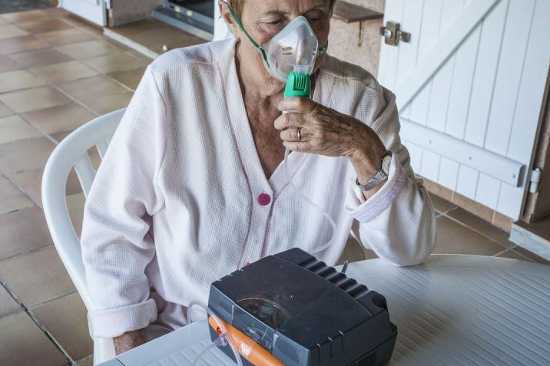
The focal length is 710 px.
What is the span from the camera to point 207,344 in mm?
1078

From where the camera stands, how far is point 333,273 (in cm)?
110

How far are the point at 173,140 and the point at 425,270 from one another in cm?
53

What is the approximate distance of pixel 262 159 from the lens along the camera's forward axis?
4.64 ft

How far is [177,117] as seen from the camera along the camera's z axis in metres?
1.35

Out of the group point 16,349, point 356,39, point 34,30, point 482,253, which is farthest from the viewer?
point 34,30

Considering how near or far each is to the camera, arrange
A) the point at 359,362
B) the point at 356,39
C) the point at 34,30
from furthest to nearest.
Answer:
the point at 34,30
the point at 356,39
the point at 359,362

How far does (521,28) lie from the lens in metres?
2.61

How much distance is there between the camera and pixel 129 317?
52.2 inches

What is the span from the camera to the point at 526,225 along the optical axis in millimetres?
2885

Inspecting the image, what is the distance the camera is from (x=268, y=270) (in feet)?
3.56

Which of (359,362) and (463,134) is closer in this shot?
(359,362)

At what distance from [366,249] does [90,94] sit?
253cm

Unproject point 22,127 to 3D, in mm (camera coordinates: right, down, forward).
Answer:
(-1332, -292, 3744)

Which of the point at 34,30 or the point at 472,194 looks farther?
the point at 34,30

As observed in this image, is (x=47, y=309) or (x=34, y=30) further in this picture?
(x=34, y=30)

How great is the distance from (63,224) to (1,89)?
3.10 meters

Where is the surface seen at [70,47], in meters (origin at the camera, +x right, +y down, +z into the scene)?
(-1.44, -0.96, 4.99)

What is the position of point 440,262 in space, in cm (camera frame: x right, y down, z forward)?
(32, 15, 135)

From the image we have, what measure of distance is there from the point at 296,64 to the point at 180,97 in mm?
232

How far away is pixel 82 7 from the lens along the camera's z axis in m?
5.40

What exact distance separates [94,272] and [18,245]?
1.57 metres

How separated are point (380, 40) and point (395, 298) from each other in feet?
7.48
